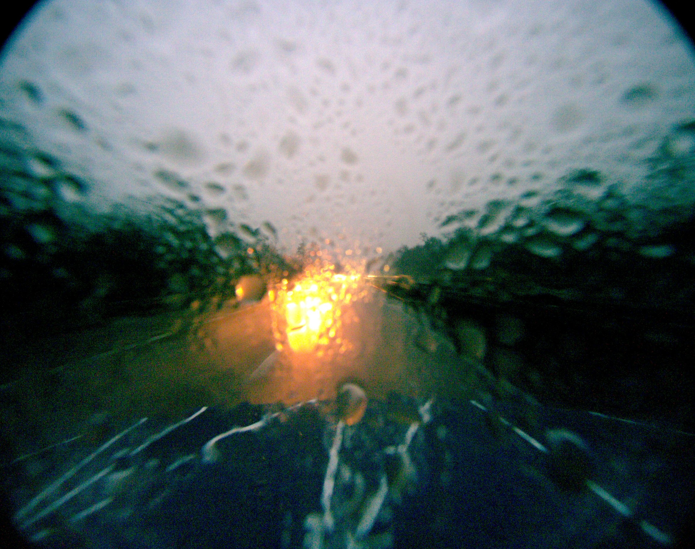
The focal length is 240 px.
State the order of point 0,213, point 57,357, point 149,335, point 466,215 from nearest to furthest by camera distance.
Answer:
point 57,357
point 149,335
point 0,213
point 466,215

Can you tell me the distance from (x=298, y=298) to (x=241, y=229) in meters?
44.3

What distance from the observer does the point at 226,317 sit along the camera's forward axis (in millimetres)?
10602

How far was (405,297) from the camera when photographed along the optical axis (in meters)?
14.7

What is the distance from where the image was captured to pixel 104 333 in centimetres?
815

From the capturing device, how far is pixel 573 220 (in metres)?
44.1

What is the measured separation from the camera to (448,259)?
4766 centimetres

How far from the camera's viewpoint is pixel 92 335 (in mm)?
7988

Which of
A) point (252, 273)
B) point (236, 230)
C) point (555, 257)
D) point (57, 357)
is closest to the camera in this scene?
point (57, 357)

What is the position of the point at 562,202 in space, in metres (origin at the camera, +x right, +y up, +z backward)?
(38.82, 13.52, -44.34)

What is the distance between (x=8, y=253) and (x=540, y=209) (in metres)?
53.5

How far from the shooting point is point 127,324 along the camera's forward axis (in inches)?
377

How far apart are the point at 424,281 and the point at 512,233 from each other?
3628 cm

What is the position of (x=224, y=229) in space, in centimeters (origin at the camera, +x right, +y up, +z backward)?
(-3134, 1190, -6123)

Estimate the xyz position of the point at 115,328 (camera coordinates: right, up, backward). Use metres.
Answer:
(-8.67, -1.89, -9.06)

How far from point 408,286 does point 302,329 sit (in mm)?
9974

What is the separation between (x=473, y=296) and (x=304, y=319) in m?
6.19

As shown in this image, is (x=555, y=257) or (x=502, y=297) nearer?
(x=502, y=297)

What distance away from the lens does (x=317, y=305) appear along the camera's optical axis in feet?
44.7

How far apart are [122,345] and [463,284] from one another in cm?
1039

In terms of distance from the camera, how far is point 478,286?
299 inches

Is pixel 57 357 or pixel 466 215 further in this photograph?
pixel 466 215

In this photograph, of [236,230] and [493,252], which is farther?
[493,252]
